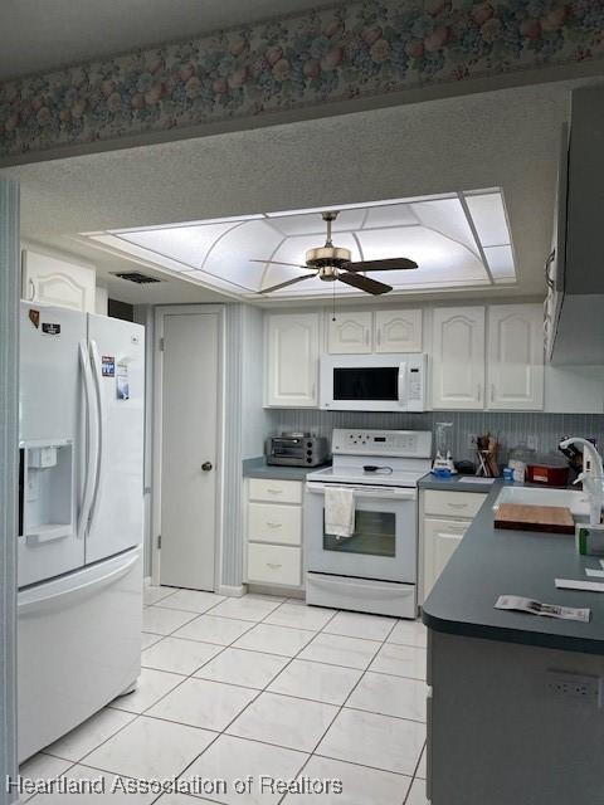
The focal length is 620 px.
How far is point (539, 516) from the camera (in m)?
2.560
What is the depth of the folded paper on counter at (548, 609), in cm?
154.7
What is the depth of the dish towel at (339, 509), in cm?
418.4
